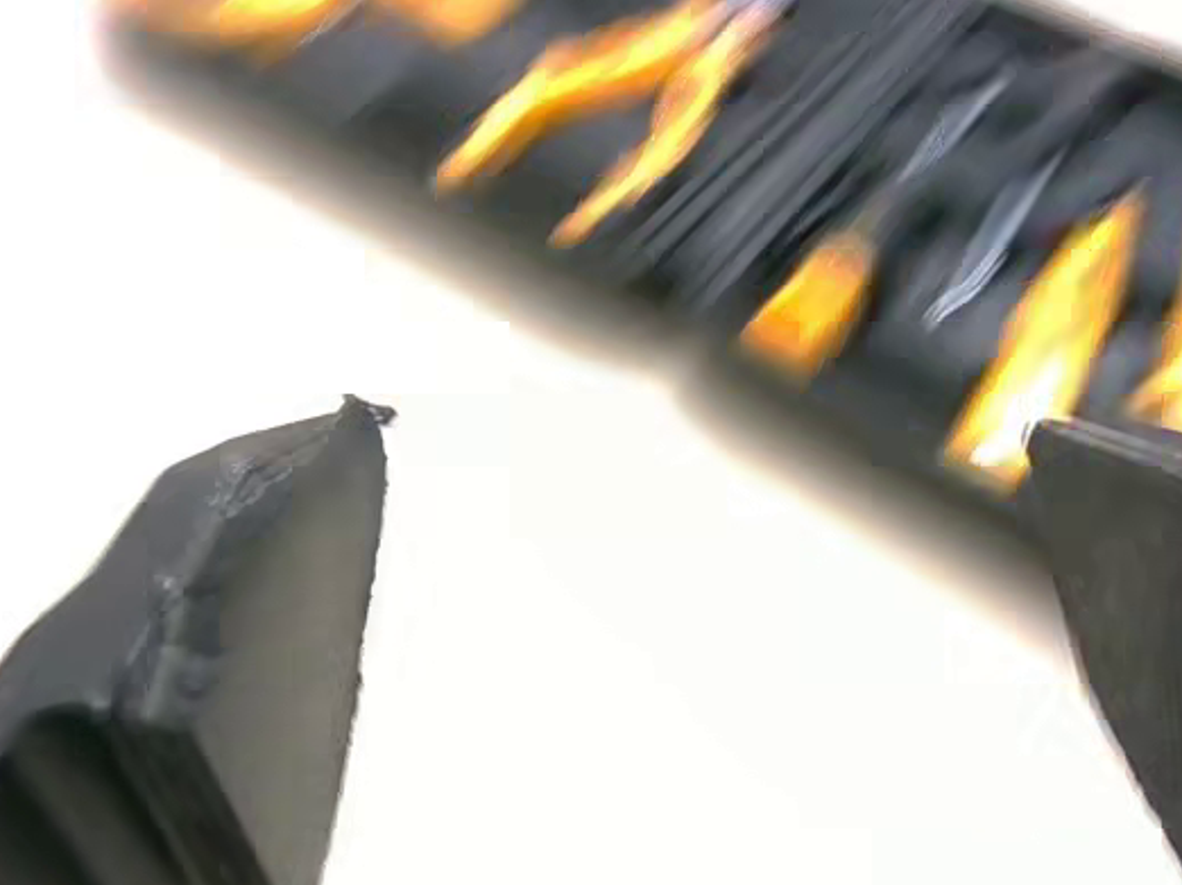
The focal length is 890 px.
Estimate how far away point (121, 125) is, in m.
0.234
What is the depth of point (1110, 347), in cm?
21.3
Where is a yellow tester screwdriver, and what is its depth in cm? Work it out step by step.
Pixel: (1058, 327)
Opposite edges: (1014, 313), (1095, 354)
Apparent size = √((1095 − 1014)² + (354 − 313)²) = 91 px
Real size ≈ 2.1 cm
Distance = focal length × real size ÷ apparent size = 890 × 2.1 ÷ 91 = 20.5 cm
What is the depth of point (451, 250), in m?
0.218
